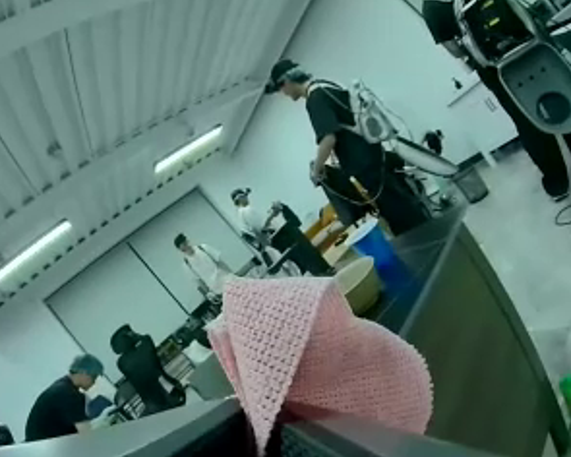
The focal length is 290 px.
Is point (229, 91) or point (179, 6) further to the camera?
point (229, 91)

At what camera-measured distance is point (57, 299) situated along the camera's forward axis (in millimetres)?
3530

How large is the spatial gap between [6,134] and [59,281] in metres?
2.767

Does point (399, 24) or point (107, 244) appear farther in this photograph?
point (107, 244)

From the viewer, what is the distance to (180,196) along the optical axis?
4715mm

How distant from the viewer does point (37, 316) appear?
130.42 inches

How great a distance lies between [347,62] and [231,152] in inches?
95.49

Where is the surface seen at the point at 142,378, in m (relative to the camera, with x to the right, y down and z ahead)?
(-1.163, 1.232, 2.027)

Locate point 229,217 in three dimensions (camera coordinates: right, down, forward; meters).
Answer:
(-0.935, -0.185, 4.809)

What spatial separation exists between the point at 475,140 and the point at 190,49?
120.20 inches

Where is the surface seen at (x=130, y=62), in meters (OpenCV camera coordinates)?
(-1.366, -1.546, 2.267)

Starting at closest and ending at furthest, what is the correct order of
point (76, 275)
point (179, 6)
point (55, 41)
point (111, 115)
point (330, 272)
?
1. point (330, 272)
2. point (55, 41)
3. point (179, 6)
4. point (111, 115)
5. point (76, 275)

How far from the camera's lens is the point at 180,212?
4.696 metres

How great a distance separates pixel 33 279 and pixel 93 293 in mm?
983

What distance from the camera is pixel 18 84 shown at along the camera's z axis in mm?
1476

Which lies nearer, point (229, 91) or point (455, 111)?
point (455, 111)

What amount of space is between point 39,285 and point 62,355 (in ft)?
3.694

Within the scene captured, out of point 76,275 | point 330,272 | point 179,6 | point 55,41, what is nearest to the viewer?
point 330,272

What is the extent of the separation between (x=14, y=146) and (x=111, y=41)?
119.6cm

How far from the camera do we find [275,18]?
11.080ft

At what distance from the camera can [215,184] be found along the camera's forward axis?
4.798 meters

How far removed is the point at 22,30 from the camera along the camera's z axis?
112.8cm

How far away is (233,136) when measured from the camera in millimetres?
4912
